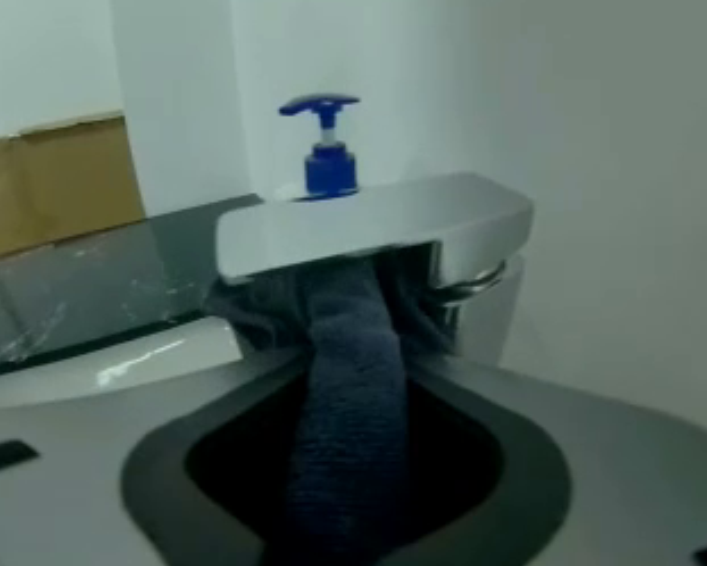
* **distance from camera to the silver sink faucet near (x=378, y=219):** 11 cm
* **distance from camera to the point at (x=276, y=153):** 45 cm
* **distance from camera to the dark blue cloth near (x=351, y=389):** 9 cm
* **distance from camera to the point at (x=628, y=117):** 10 cm
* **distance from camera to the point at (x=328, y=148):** 17 cm
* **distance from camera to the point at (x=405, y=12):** 17 cm
